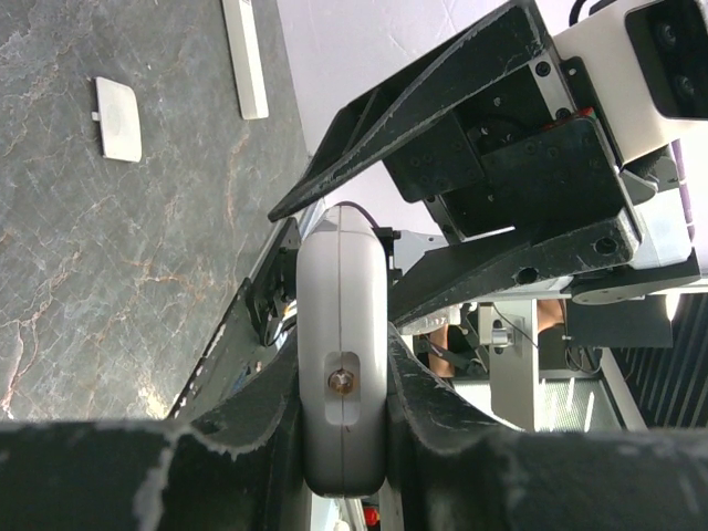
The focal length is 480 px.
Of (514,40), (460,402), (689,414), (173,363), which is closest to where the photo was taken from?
(460,402)

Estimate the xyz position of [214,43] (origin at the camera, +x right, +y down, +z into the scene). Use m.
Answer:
(-0.135, -0.214, 0.459)

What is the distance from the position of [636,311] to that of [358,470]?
109.8 cm

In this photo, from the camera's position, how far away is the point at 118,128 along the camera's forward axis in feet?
0.994

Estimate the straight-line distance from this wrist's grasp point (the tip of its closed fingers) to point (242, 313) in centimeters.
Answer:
35.8

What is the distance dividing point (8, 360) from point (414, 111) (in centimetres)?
21.5

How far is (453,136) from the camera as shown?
0.670 feet

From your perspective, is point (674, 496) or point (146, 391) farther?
point (146, 391)

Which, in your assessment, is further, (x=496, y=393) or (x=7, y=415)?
(x=496, y=393)

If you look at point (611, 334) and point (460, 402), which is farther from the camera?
point (611, 334)

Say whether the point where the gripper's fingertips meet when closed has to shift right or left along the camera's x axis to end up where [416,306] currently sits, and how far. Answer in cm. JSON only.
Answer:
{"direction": "right", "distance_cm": 2.9}

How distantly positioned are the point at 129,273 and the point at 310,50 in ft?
1.750

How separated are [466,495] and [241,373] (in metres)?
0.456

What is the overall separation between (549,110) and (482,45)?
0.128ft

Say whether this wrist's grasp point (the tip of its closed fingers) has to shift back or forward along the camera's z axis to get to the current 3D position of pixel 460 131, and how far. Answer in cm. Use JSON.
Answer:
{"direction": "forward", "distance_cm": 5.2}

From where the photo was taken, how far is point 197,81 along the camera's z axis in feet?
1.378

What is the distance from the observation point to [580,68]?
0.183 meters

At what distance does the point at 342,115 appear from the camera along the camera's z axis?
231 millimetres

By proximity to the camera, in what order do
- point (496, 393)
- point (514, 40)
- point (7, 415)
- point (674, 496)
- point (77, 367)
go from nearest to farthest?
point (674, 496) → point (514, 40) → point (7, 415) → point (77, 367) → point (496, 393)

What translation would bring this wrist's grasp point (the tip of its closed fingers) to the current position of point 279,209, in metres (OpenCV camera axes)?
(-0.028, -0.042, 0.050)

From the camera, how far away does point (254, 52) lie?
1.673 ft

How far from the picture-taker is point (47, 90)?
253 millimetres

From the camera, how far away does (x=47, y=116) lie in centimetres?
25.2

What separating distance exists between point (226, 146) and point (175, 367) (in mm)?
225

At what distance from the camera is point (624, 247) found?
189mm

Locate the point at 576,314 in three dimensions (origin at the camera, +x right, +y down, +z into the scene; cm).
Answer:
(49.0, 10.9, 104.9)

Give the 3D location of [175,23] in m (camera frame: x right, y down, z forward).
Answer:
(-0.147, -0.198, 0.389)
